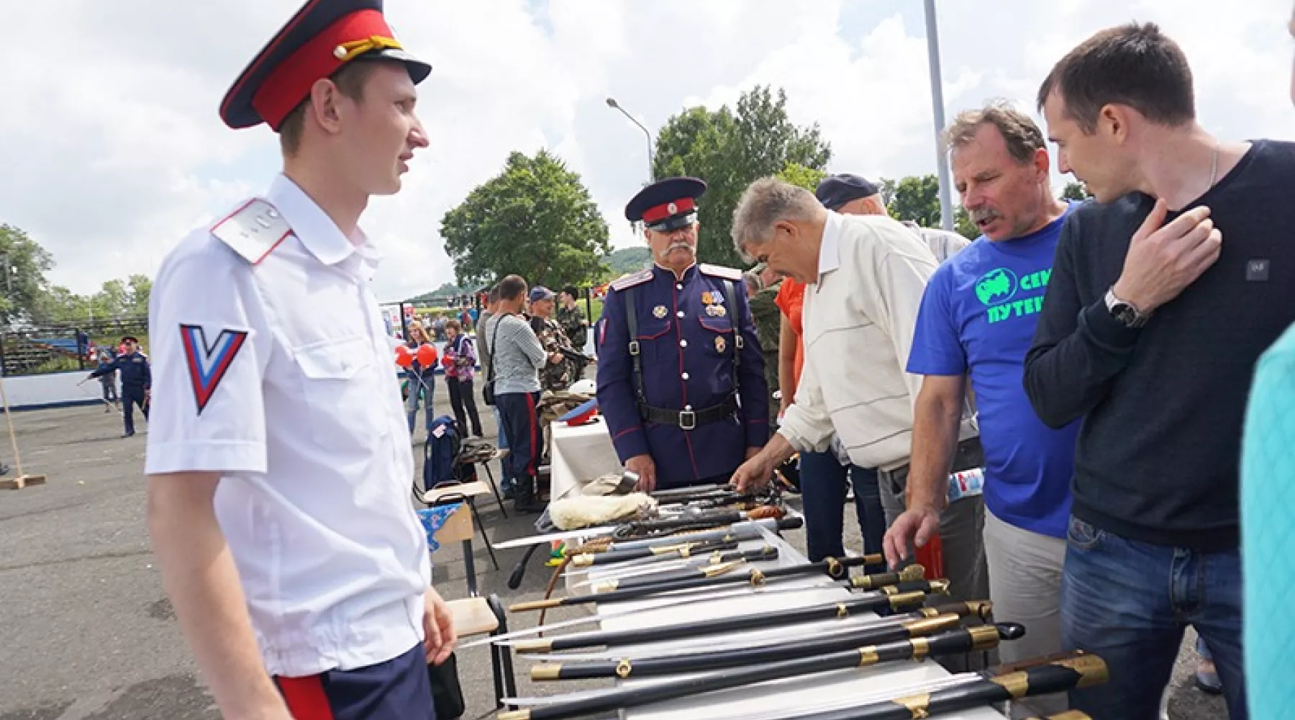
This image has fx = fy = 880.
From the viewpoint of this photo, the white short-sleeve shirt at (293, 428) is 1.2 meters away.
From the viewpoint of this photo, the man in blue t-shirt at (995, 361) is 1.8 meters away.
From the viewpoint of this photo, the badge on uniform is 1.1 meters away.
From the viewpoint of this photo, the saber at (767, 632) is 1.5 meters away.
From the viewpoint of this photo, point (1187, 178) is 1.4 meters away.
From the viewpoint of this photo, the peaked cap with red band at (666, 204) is 3.1 meters away.
